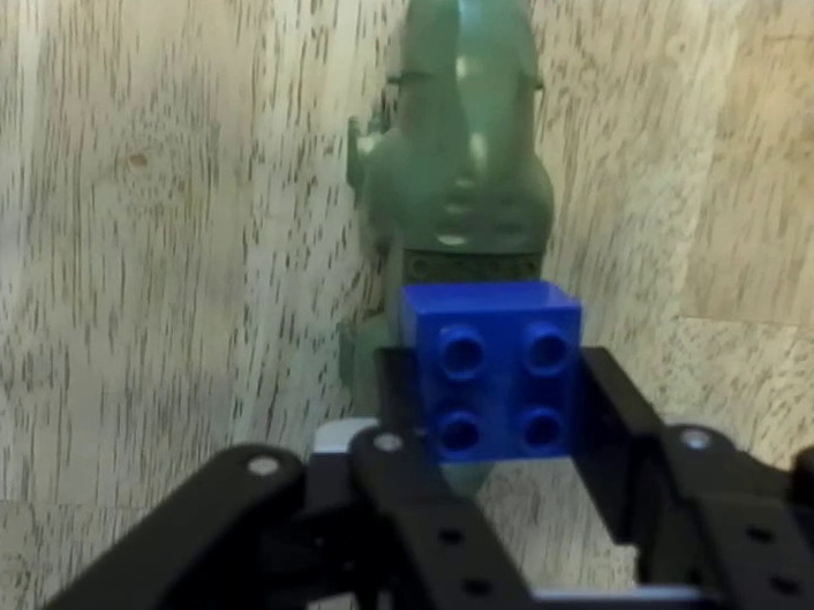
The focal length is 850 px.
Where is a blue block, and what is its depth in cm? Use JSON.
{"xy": [494, 370], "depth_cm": 16.2}
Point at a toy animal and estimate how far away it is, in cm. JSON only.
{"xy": [462, 170], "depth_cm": 17.7}
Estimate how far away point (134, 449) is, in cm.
24.4
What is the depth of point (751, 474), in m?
0.119
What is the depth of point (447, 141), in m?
0.179
